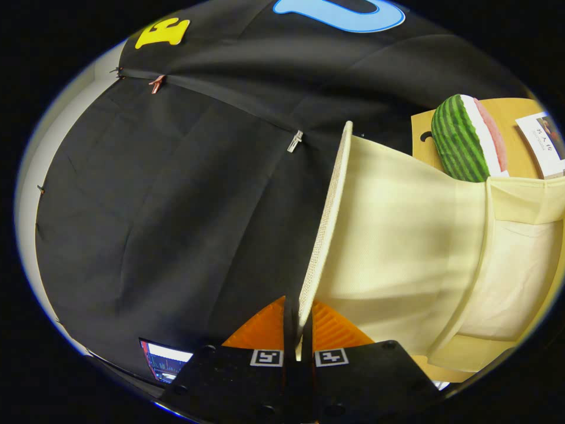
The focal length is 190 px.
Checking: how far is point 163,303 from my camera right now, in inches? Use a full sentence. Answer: The depth of point 163,303 is 22.1 inches.
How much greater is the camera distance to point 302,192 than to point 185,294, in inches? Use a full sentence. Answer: The depth of point 302,192 exceeds that of point 185,294 by 7.9 inches.
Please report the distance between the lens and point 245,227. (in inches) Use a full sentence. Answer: The z-distance from the camera to point 245,227 is 27.8 inches.
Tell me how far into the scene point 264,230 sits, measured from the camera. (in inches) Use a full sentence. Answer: From the viewpoint of this photo, point 264,230 is 28.8 inches away.
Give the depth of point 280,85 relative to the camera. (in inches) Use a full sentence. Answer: Point 280,85 has a depth from the camera of 22.8 inches.
